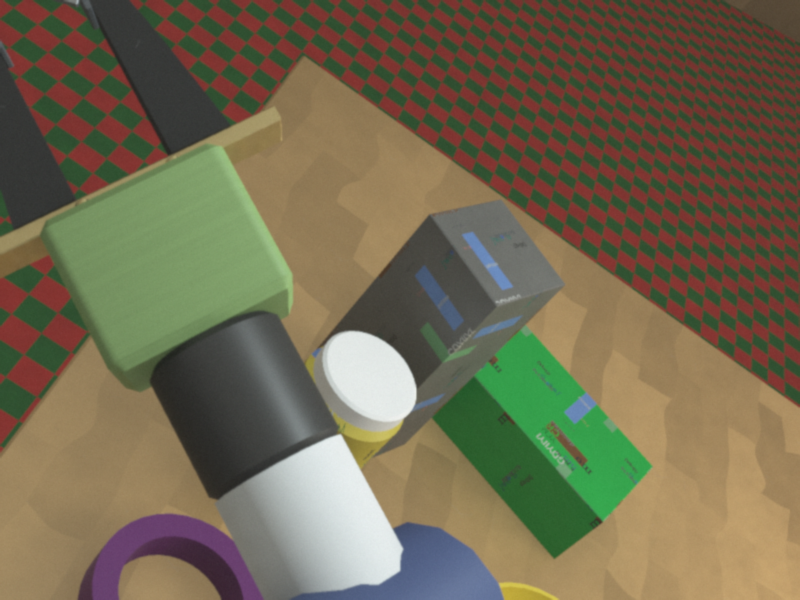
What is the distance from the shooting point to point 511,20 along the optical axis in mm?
2938

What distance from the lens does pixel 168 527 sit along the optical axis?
0.68 metres

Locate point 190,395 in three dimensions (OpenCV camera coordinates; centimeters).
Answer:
(-6.9, 3.2, 38.7)

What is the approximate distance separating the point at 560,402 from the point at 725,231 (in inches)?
82.30

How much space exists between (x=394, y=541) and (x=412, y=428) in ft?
1.44

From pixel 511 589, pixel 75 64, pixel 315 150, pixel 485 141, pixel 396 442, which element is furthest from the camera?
pixel 485 141

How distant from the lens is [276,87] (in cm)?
221.7

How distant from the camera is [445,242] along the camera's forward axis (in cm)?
70.4

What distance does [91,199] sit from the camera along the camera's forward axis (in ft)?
1.30

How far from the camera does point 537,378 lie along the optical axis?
0.90m

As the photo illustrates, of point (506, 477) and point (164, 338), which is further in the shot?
point (506, 477)

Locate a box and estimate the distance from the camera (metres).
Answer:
[453, 301], 0.708 metres

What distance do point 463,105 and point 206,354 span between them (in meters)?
2.22

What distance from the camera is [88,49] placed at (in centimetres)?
199.0

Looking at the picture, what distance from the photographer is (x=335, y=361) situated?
675 millimetres

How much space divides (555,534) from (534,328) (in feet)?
0.75

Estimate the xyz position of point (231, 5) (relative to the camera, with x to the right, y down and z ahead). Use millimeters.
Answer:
(-333, -581, 2305)

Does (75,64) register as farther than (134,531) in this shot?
Yes
